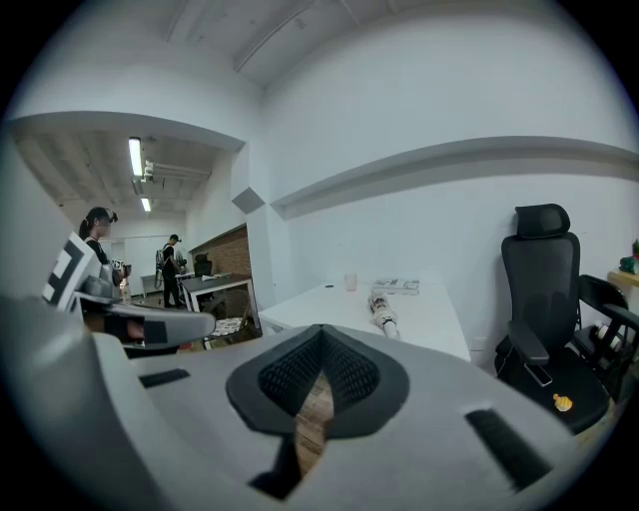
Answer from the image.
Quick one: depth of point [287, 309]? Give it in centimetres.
Maybe 69.0 cm.
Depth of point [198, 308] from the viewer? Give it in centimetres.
About 129.5 cm from the camera.
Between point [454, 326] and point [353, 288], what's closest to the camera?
It's point [454, 326].
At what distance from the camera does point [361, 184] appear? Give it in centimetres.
92.6 cm, roughly.
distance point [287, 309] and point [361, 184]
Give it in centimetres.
About 88.0 cm.
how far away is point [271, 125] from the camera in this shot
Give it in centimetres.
Maybe 118.0 cm.
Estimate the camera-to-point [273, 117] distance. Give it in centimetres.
Around 115.7 cm.
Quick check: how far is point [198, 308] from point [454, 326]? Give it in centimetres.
approx 200.6 cm
